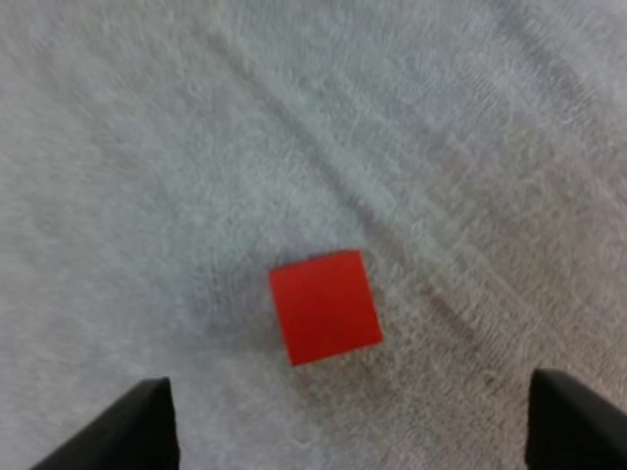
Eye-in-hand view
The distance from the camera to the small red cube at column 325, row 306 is 0.248 meters.
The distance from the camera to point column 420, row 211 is 0.280 meters.
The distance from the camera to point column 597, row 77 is 0.279 meters.
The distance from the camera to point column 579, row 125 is 0.280 meters.
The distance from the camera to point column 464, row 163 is 0.279 meters.
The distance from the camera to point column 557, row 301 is 0.287 meters.
